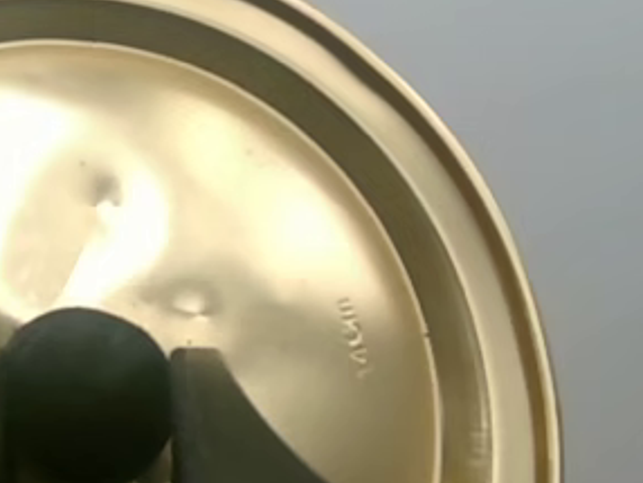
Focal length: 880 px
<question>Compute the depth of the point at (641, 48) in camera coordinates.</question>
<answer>0.400 meters.</answer>
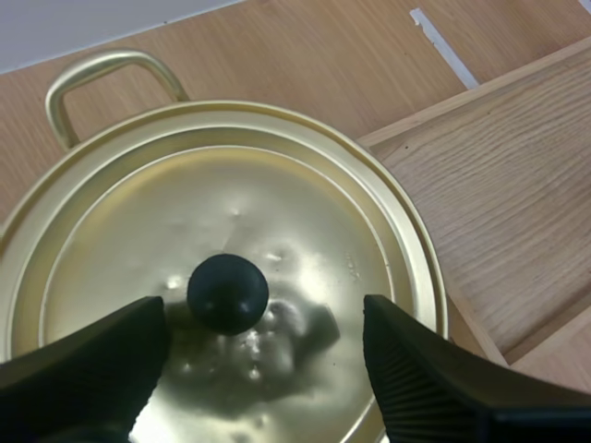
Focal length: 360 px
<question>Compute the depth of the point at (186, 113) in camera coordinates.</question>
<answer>0.154 meters.</answer>
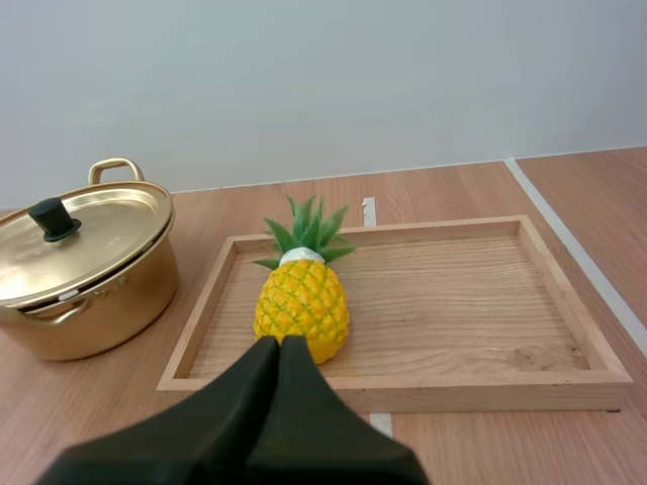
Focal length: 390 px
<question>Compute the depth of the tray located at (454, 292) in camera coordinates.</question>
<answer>0.286 meters.</answer>
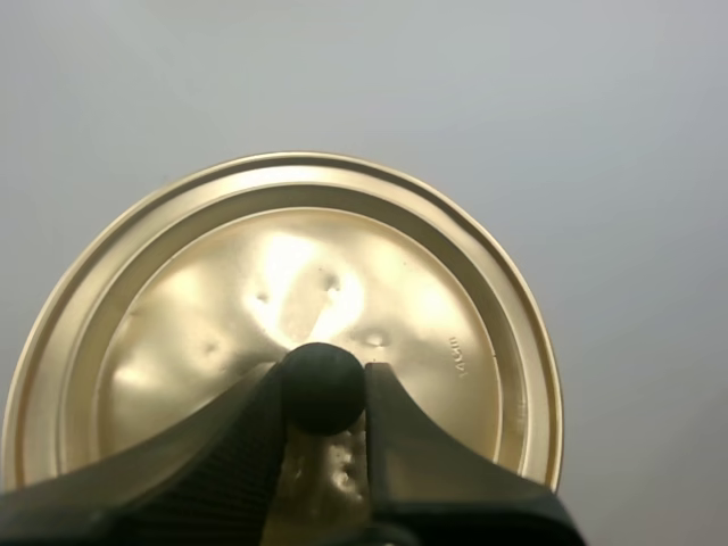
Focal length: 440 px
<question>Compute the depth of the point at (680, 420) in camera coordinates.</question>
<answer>0.403 meters.</answer>
